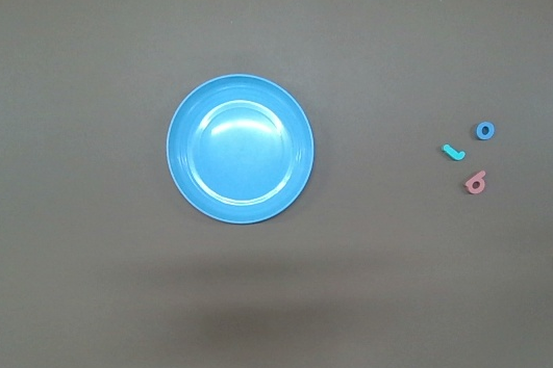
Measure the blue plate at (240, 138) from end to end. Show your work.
Actual span ≈ 19.8 cm
Opposite edges: (240, 75), (240, 222)
Span in the image = 222 - 75 = 147 px
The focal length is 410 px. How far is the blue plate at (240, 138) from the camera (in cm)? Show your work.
Depth = focal length × actual span / span in the image = 410 × 19.8 / 147 = 55.2 cm
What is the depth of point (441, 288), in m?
0.607
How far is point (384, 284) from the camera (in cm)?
60.4
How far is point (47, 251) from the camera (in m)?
0.587
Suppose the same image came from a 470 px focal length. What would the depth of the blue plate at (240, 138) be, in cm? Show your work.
Depth = focal length × actual span / span in the image = 470 × 19.8 / 147 = 63.3 cm
